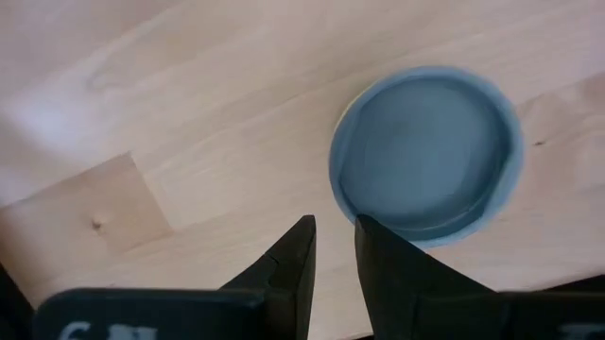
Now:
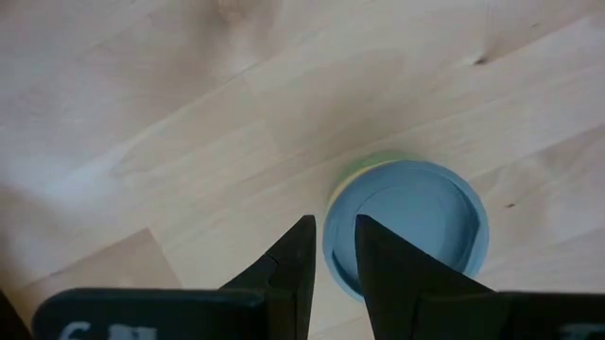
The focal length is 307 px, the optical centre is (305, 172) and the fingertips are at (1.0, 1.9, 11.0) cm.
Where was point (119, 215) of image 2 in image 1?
[96, 136]
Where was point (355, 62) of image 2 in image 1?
out of view
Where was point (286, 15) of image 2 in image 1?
out of view
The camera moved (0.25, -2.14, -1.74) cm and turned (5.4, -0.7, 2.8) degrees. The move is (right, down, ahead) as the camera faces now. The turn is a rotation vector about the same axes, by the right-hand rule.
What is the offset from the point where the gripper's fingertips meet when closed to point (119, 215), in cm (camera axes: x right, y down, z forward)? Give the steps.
Match in image 1: (96, 136)
Lens distortion: small
Corrected for the turn = (96, 136) rotated by (-5.4, 0.7, -2.8) degrees = (102, 175)
Shift in y = 175 - 215 = -40 px
Pixels from centre = 175 - 172 = 3 px
Depth = (focal length * move down - pixels from centre * move ahead) / shift = (307 * (-2.14) - 3 * (-1.74)) / (-40) = (-656.98 - (-5.22)) / (-40) = -651.76 / (-40) = 16.3 cm
Right of the camera = (x - centre x) * depth / focal length = (119 - 305) * 16.3 / 307 = -9.9 cm
Down from the camera = (y - centre y) * depth / focal length = (215 - 172) * 16.3 / 307 = 2.3 cm
From the fingertips = (right, down, depth) - fingertips = (-9.9, 2.3, 16.3) - (1.0, 1.9, 11.0) = (-10.9, 0.4, 5.3) cm
Between the fingers? no
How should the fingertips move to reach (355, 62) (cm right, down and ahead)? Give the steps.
Match in image 1: out of view, so can't triangulate
Depth ≈ 13.9 cm
Right of the camera = (x - centre x) * depth / focal length = (355 - 305) * 13.9 / 307 = 2.3 cm
Down from the camera = (y - centre y) * depth / focal length = (62 - 172) * 13.9 / 307 = -5.0 cm
From the fingertips = (right, down, depth) - fingertips = (2.3, -5.0, 13.9) - (1.0, 1.9, 11.0) = (1.3, -6.9, 2.9) cm
Between the fingers? no
